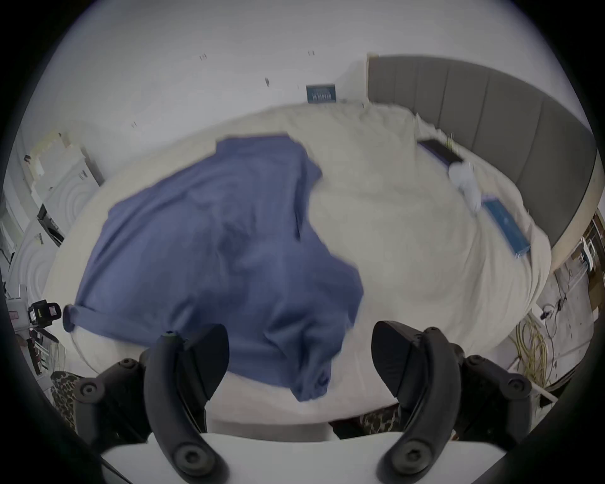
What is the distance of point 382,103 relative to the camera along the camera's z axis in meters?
0.658

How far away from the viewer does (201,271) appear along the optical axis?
8.40 inches

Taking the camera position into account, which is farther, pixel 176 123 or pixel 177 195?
pixel 176 123

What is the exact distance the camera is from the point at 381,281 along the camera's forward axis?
187 millimetres

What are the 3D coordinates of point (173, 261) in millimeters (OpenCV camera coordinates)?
(-198, 28, 227)

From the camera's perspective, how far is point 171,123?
2.587ft

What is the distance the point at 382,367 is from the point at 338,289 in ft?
0.331

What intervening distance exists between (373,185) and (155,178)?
62.9cm

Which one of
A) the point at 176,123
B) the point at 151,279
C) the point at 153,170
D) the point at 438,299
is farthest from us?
the point at 176,123

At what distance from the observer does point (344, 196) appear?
271 mm

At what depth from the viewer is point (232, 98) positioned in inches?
30.97

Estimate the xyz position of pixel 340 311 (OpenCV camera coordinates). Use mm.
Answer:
(38, 68, 167)

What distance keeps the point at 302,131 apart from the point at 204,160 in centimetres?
28.7

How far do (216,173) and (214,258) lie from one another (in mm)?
226

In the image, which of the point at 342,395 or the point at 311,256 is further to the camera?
the point at 311,256

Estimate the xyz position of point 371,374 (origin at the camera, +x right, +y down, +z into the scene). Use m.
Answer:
(0.065, 0.126, 0.133)

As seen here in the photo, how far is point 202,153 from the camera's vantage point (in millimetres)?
467

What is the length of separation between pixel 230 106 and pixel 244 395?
4.115 ft

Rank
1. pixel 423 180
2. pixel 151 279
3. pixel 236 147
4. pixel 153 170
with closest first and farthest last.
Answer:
pixel 151 279 → pixel 423 180 → pixel 236 147 → pixel 153 170

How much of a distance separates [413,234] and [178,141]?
45.75 inches

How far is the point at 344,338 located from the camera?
0.517 feet

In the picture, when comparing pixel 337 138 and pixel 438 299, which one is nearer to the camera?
pixel 438 299

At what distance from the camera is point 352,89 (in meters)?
0.827
